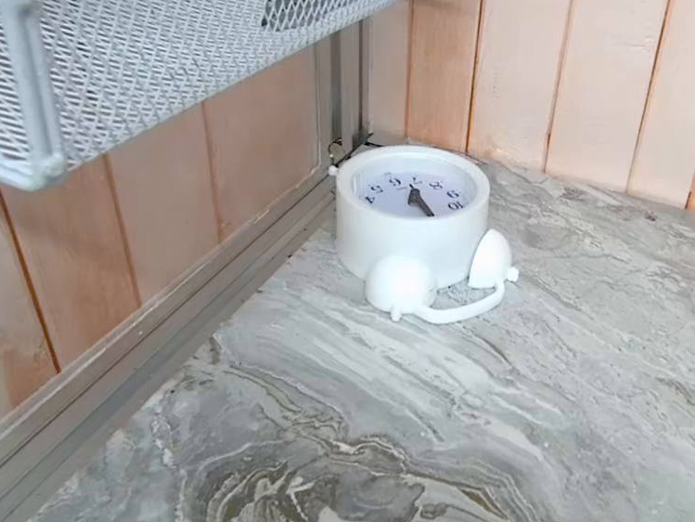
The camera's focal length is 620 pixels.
| pixel 651,340 camera depth (cm) | 30.3 |
| pixel 580,29 ↔ pixel 401,336 distance (cm) | 26.4 |
| measured depth of pixel 580,29 (cm) | 42.8 |
